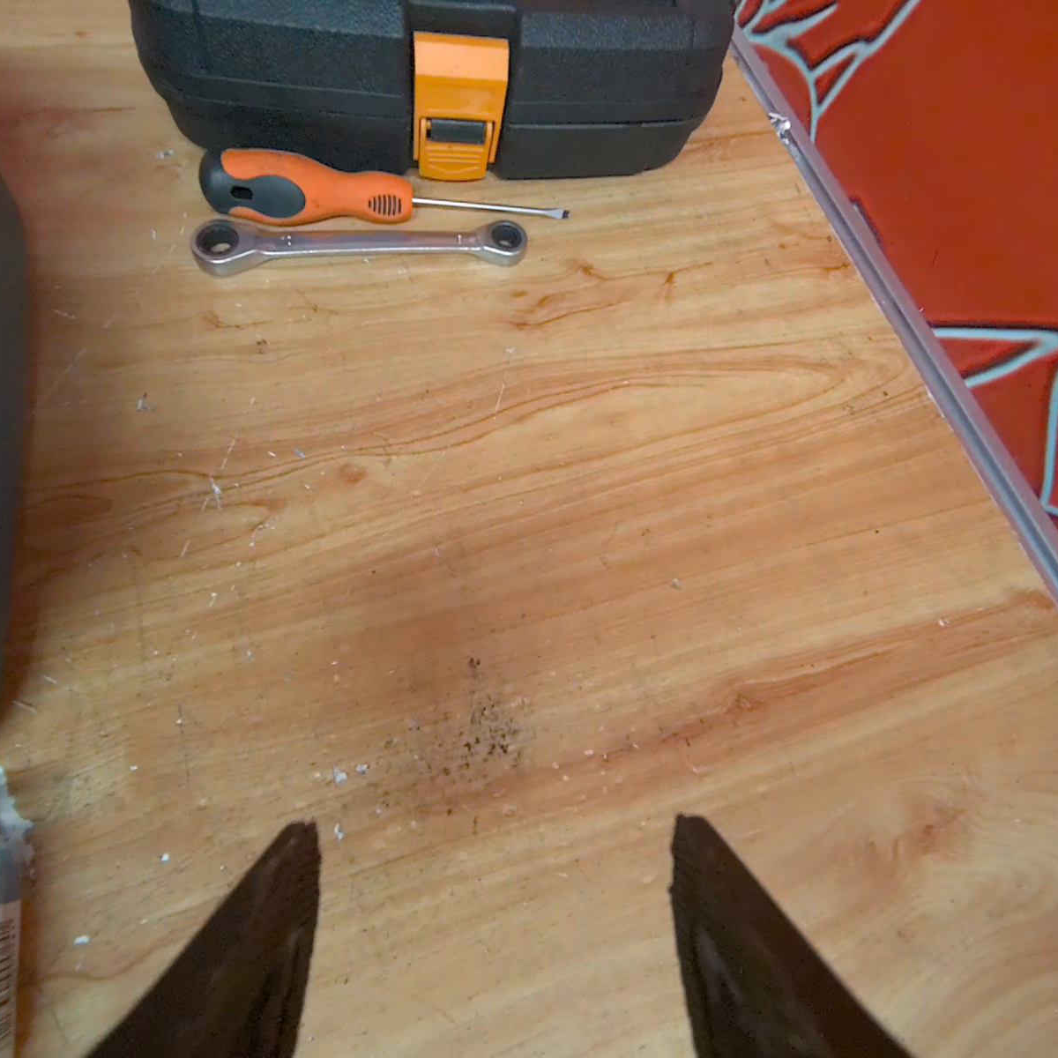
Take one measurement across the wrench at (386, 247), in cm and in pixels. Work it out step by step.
Actual size ≈ 14.0 cm
Opposite edges: (191, 247), (525, 247)
Size in the image = 525 − 191 = 334 px
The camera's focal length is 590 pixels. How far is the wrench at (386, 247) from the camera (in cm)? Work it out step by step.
Depth = focal length × actual size / size in the image = 590 × 14.0 / 334 = 24.7 cm
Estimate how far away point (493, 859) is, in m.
0.18
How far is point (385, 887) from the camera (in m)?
0.17
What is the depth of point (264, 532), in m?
0.21
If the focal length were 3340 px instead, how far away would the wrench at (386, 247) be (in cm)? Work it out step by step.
Depth = focal length × actual size / size in the image = 3340 × 14.0 / 334 = 140.0 cm
